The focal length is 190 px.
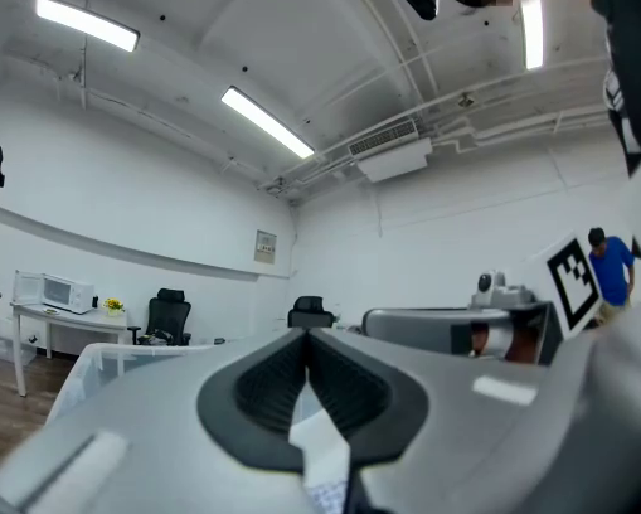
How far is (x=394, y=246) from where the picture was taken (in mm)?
2690

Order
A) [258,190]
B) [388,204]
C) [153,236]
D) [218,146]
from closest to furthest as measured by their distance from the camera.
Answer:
[153,236]
[218,146]
[388,204]
[258,190]

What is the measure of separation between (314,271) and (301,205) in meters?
1.44

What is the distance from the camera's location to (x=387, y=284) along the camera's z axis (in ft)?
8.72

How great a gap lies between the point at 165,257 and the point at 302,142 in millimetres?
2272

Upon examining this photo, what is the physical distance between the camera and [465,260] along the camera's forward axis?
2139 mm

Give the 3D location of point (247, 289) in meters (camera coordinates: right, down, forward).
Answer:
(-1.185, 0.546, 2.966)

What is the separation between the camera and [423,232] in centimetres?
248.9

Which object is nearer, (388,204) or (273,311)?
(388,204)

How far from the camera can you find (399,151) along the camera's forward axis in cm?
207.2

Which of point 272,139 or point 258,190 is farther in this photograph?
point 258,190

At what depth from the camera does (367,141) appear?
2.07 metres

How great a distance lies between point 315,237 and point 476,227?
2543mm

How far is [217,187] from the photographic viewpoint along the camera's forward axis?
258.1cm

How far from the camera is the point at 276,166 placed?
9.760ft

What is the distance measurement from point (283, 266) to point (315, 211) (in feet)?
4.07

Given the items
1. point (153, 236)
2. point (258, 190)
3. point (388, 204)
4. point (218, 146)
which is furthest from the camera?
point (258, 190)

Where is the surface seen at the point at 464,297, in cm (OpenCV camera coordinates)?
(177.4, 54.0, 208.7)

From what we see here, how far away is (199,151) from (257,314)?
2.79 meters

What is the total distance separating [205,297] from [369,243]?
2561mm

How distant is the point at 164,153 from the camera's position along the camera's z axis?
74.50 inches

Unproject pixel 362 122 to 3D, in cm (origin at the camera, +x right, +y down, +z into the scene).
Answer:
(62.5, -186.5, 226.3)

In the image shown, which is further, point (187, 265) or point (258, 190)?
point (258, 190)
